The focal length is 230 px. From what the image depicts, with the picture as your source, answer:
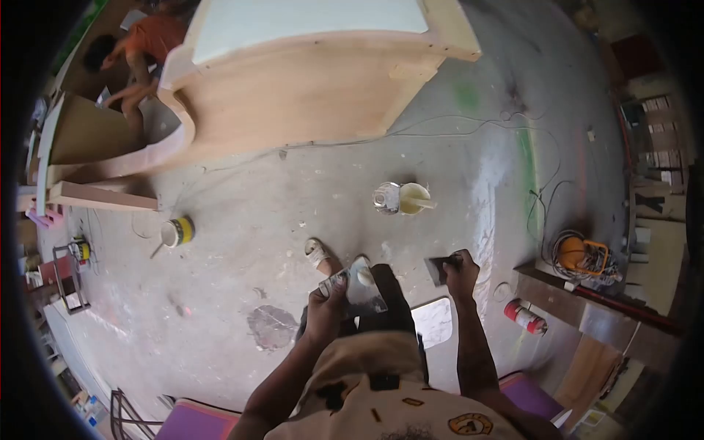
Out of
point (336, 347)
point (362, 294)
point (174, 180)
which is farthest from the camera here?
point (174, 180)

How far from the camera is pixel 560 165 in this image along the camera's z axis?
4.395 ft

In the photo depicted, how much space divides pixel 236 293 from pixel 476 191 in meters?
1.630

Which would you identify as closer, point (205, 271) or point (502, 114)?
point (205, 271)

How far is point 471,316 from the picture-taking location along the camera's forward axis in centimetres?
45.4

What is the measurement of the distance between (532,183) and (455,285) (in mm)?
1447

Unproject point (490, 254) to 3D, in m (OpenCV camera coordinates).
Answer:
(0.875, 0.258, 1.337)

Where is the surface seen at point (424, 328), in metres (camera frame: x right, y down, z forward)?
(0.405, 0.709, 1.272)

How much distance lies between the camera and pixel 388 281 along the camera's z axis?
0.724 meters

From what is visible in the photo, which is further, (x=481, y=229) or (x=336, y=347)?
(x=481, y=229)

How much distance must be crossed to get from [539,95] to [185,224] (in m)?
2.890

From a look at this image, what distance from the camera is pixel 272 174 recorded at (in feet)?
3.787

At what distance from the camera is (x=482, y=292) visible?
135.0 cm

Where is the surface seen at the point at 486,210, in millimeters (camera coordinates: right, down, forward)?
(820, -45, 1321)

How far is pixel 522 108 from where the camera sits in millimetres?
1277

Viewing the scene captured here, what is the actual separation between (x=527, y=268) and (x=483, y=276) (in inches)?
17.78

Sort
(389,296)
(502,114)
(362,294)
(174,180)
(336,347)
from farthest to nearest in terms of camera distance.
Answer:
(502,114) > (174,180) > (389,296) > (336,347) > (362,294)

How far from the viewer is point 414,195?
3.595ft

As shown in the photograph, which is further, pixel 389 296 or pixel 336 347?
pixel 389 296

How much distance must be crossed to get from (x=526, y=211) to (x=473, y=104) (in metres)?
0.857

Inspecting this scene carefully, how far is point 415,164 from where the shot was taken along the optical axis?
1249 mm

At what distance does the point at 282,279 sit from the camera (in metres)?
1.192

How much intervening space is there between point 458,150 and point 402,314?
3.428 ft
